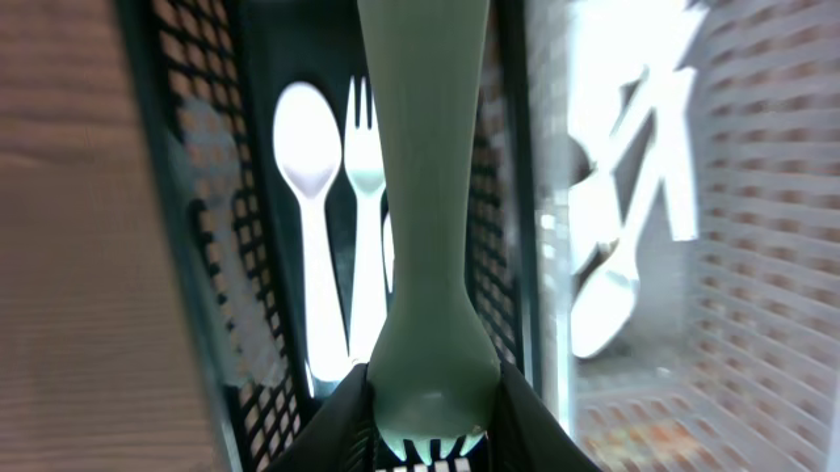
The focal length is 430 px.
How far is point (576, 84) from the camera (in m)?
0.23
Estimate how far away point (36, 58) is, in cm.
20.4
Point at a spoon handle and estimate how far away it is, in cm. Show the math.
Location: (324, 321)
Endpoints: (312, 201), (330, 380)
Size in the image = sqrt((330 - 312)^2 + (380 - 201)^2) = 180 px
Physical size ≈ 10.3 cm
Depth = focal length * physical size / size in the image = 430 * 10.3 / 180 = 24.6 cm
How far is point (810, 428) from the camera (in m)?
0.20
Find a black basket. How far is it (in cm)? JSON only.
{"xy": [223, 76], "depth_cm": 18.3}
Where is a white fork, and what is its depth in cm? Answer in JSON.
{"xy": [362, 151], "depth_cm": 21.9}
